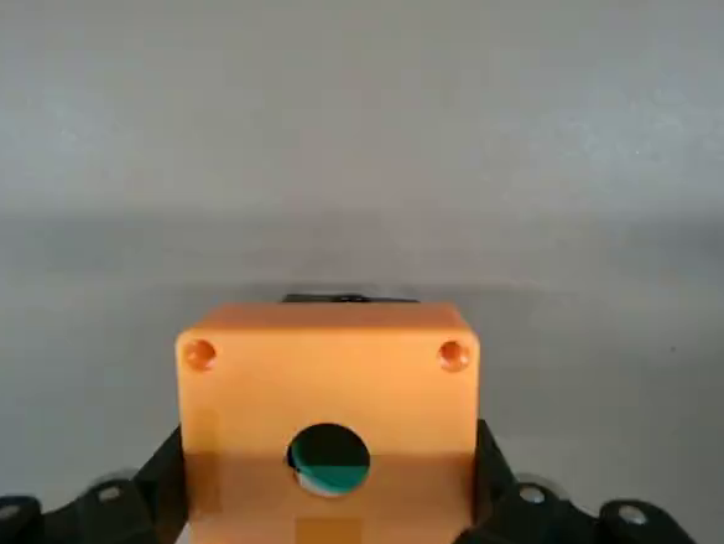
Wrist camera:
larger camera distance the orange button box near [261, 398] or the surface at [540, 395] ... the surface at [540, 395]
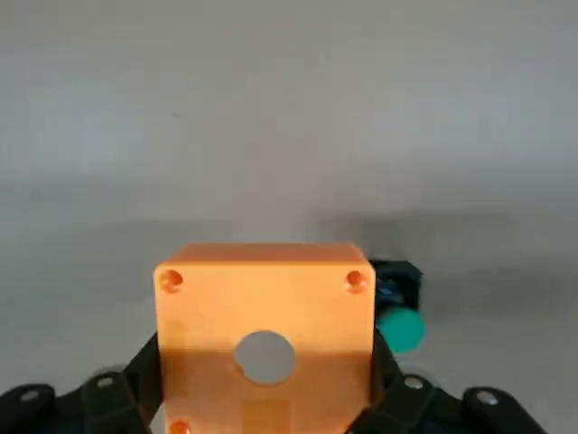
larger camera distance the matte orange box near [266, 312] or the surface at [404, 207] ... the surface at [404, 207]
